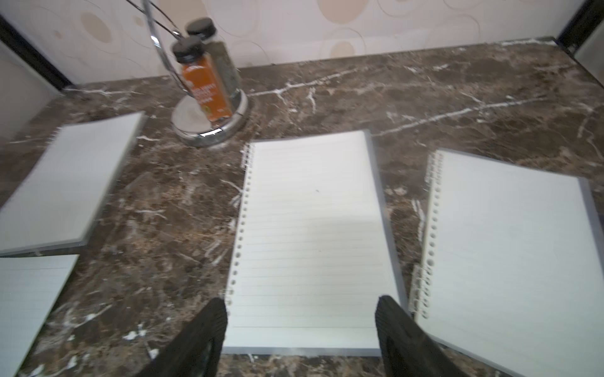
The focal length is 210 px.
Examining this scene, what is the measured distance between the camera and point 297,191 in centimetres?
28.8

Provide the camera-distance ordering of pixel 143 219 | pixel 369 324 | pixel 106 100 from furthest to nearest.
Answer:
pixel 106 100 > pixel 143 219 > pixel 369 324

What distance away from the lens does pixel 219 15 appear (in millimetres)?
450

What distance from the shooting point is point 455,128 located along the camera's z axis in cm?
30.9

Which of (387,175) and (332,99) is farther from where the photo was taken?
(332,99)

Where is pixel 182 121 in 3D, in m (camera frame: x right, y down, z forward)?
(-0.210, -0.110, 0.377)

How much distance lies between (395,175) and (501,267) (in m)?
0.136

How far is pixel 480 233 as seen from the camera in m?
0.225

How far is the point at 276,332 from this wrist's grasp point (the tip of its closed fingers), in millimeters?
142

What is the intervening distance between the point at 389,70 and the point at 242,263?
40.6 cm

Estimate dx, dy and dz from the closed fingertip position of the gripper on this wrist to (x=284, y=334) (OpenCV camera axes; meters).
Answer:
(-0.016, 0.084, 0.111)

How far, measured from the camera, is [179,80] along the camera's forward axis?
307mm

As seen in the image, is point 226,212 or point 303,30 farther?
point 303,30

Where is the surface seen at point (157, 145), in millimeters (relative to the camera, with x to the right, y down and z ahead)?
(-261, -71, 386)

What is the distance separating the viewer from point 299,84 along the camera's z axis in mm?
421

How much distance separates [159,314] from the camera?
23.2 cm

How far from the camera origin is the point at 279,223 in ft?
0.881

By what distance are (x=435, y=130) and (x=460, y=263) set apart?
184 mm

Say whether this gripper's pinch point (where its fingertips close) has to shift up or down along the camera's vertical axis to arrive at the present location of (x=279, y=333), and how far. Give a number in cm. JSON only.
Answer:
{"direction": "down", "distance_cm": 8.4}

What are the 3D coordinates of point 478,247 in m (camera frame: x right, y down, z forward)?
(0.185, 0.058, 0.218)

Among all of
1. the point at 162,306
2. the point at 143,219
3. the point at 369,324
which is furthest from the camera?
the point at 143,219

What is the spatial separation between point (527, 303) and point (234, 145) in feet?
1.289

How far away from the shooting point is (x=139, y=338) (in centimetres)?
22.3

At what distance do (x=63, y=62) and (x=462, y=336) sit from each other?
0.960 metres

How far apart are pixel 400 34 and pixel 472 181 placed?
1.148ft

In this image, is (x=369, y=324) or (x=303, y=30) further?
(x=303, y=30)

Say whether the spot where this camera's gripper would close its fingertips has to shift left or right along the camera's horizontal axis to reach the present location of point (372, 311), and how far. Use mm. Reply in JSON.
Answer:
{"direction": "right", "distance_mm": 69}
